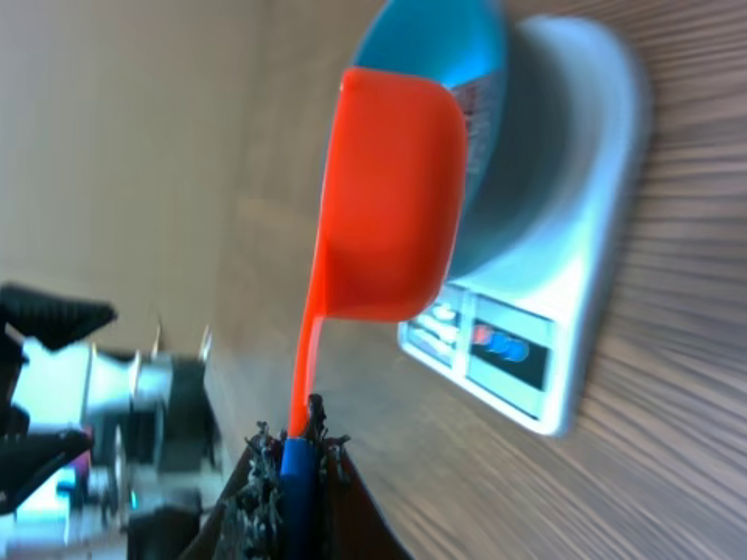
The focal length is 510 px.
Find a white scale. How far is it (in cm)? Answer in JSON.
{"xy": [505, 333], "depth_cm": 28.6}
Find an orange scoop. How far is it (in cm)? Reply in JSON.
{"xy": [394, 181], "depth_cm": 10.9}
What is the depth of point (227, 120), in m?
1.014
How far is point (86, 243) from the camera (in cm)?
97.5
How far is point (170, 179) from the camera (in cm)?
100.3
